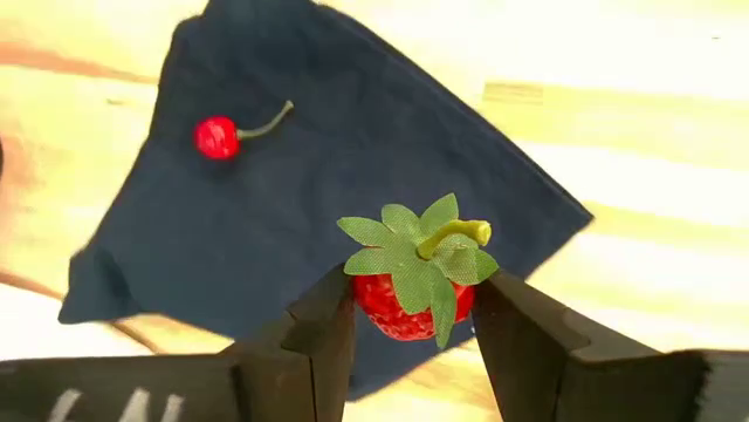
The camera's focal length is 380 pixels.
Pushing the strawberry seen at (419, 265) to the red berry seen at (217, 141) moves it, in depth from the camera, farther
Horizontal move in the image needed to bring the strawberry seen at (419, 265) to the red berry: left.
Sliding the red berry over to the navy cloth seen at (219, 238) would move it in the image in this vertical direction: down.
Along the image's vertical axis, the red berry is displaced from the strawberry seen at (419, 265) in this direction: up.
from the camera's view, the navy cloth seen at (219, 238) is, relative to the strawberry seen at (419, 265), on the left.
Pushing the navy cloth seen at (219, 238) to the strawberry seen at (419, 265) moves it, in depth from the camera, closer
